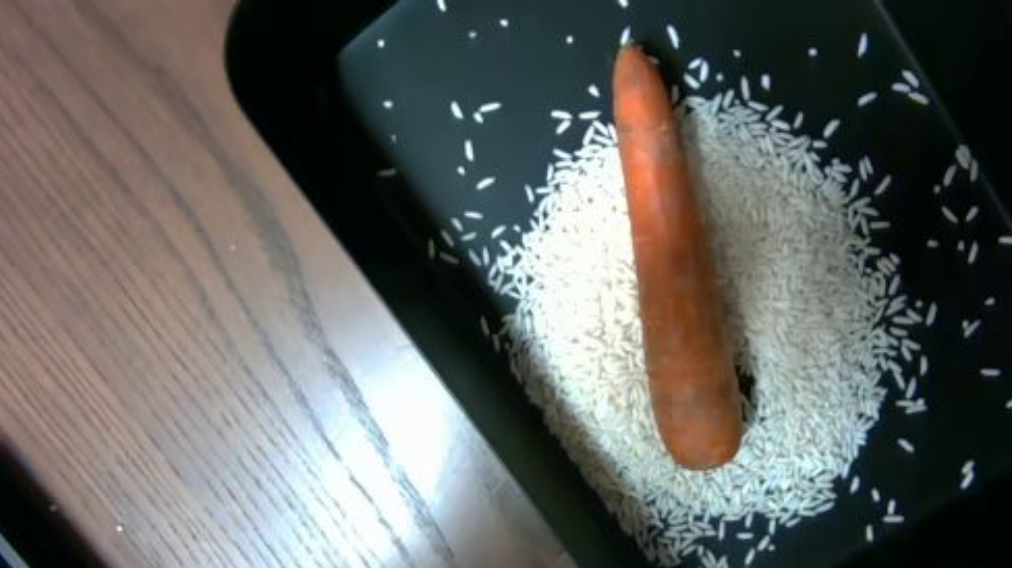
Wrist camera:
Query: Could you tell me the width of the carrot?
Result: 23 mm.
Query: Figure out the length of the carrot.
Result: 129 mm.
